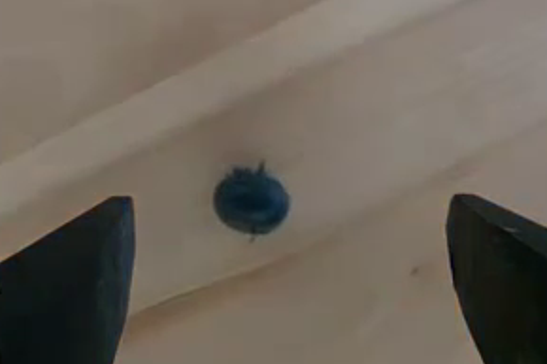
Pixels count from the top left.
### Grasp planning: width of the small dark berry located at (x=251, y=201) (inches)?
0.6 in

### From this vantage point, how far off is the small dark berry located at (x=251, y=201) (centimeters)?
13.4 cm

